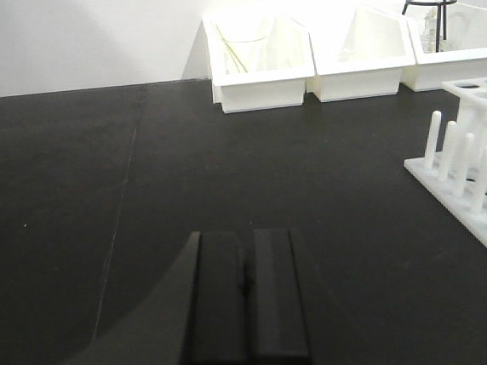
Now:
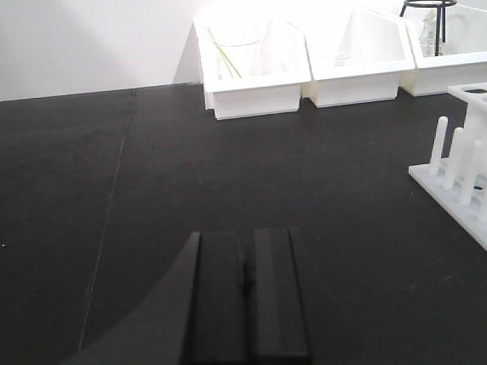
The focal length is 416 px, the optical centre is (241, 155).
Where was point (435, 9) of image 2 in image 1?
[436, 7]
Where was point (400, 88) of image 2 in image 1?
[401, 83]
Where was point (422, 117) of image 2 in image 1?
[422, 112]
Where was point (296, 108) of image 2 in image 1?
[301, 102]
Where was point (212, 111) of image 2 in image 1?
[219, 104]
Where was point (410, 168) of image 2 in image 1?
[406, 161]
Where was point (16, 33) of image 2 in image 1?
[32, 29]
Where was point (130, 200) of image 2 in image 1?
[143, 187]
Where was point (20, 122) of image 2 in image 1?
[37, 114]
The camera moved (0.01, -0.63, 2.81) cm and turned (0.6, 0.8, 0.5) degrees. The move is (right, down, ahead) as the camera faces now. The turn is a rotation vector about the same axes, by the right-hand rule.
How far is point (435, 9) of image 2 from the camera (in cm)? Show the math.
Match in image 1: (436, 7)
Lens distortion: small
Corrected for the turn = (436, 7) rotated by (-0.6, -0.8, -0.5) degrees = (427, 11)
Shift in x = 427 − 435 = -8 px, too small to triangulate
Depth ≈ 68.0 cm
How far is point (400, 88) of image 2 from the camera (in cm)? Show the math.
Match in image 1: (401, 83)
Lens distortion: small
Corrected for the turn = (401, 83) rotated by (-0.6, -0.8, -0.5) degrees = (393, 86)
Shift in x = 393 − 400 = -7 px, too small to triangulate
Depth ≈ 70.6 cm
